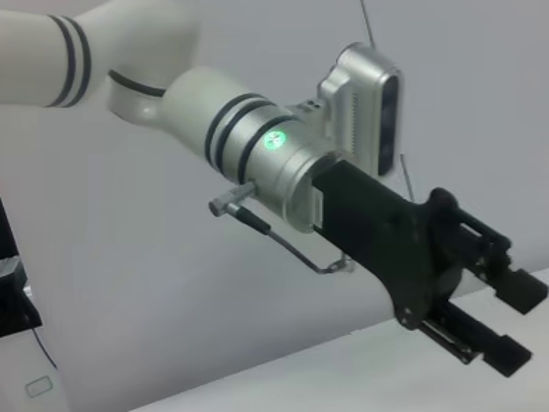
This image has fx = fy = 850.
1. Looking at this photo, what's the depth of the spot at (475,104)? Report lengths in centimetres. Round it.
Somewhere near 92 centimetres.
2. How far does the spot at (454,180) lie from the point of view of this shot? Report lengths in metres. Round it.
About 0.92 metres from the camera.
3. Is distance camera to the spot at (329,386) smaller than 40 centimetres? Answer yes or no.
no
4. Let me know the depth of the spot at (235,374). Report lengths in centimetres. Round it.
About 85 centimetres.
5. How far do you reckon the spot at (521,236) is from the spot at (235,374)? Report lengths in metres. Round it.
About 0.35 metres, straight-line.
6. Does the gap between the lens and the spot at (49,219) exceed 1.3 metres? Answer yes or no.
no
